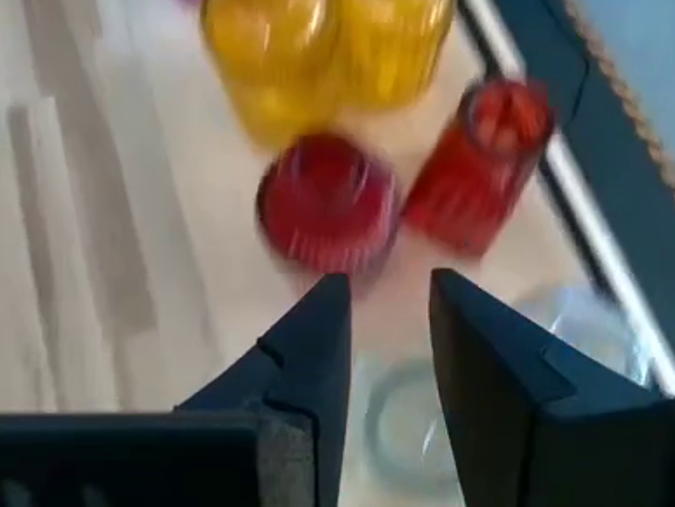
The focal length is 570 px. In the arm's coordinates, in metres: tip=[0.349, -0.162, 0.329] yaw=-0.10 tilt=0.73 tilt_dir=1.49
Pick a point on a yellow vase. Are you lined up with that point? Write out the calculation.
Yellow vase: at (268, 25)
Spot straight below the gripper: (364, 371)
Error right in the picture: about -0.041 m
Error up in the picture: about 0.131 m
Picture right, in the arm's axes = (cos(yaw), sin(yaw)) = (cos(-0.10), sin(-0.10)) = (0.995, -0.100)
Picture up, in the arm's axes = (-sin(yaw), cos(yaw)) = (0.100, 0.995)
Move = error right * picture right + error up * picture up = -0.041 * (0.995, -0.100) + 0.131 * (0.100, 0.995) = (-0.028, 0.134) m
Goal = tip + move = (0.349, -0.162) + (-0.028, 0.134) = (0.321, -0.028) m
Length of the move = sqrt((-0.028)^2 + 0.134^2) = 0.137 m
Lined up (within 0.02 m)? 0.137 >= 0.02, so no
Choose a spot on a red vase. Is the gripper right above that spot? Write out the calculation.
Red vase: at (482, 162)
Spot straight below the gripper: (364, 371)
Error right in the picture: about 0.044 m
Error up in the picture: about 0.072 m
Picture right, in the arm's axes = (cos(yaw), sin(yaw)) = (cos(-0.10), sin(-0.10)) = (0.995, -0.100)
Picture up, in the arm's axes = (-sin(yaw), cos(yaw)) = (0.100, 0.995)
Move = error right * picture right + error up * picture up = 0.044 * (0.995, -0.100) + 0.072 * (0.100, 0.995) = (0.051, 0.067) m
Goal = tip + move = (0.349, -0.162) + (0.051, 0.067) = (0.400, -0.095) m
Length of the move = sqrt(0.051^2 + 0.067^2) = 0.084 m
Lined up (within 0.02 m)? 0.084 >= 0.02, so no
